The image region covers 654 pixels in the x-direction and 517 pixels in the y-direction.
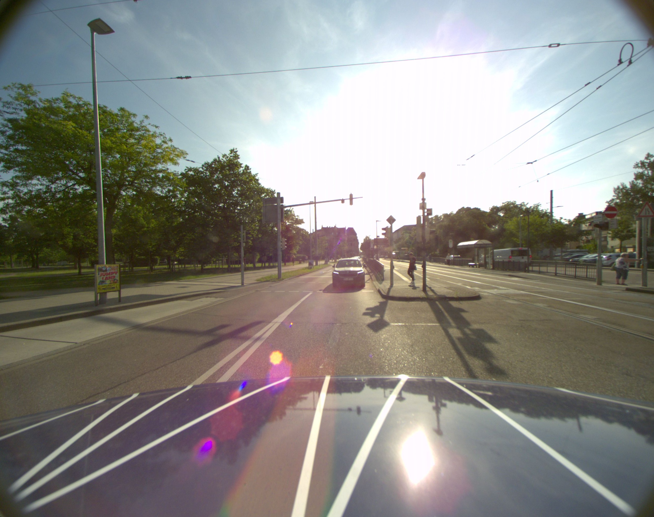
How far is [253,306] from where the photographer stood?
27.4 feet

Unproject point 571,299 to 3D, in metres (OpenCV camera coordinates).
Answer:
(8.59, 1.36, 8.11)

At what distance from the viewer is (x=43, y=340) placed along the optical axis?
4.91 meters

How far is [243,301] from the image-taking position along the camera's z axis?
367 inches

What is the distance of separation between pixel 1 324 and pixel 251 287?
8.38m

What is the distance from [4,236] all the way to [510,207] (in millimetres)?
103041

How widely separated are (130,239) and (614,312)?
1267 inches

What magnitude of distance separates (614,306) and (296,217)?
36369mm

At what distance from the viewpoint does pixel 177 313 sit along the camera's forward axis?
7.35 metres

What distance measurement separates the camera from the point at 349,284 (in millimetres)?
12294

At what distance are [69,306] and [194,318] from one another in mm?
5004

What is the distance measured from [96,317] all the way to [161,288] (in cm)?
637

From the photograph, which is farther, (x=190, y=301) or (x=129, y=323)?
(x=190, y=301)

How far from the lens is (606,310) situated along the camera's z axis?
254 inches

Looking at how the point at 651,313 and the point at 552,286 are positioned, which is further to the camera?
the point at 552,286

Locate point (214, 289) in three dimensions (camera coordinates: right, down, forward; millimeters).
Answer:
(-5963, 1514, 12033)

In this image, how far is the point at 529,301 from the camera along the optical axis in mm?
7959

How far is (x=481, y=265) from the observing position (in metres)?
25.2

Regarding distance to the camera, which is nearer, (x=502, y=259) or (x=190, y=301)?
(x=190, y=301)

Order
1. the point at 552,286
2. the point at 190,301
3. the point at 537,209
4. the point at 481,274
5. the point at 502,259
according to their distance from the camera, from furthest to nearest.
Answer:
the point at 537,209, the point at 502,259, the point at 481,274, the point at 552,286, the point at 190,301

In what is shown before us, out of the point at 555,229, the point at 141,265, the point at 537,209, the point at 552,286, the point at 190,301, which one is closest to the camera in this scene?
the point at 190,301

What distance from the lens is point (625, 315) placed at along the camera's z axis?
6.05m

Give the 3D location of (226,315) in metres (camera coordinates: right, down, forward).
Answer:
(-3.14, 1.67, 7.10)
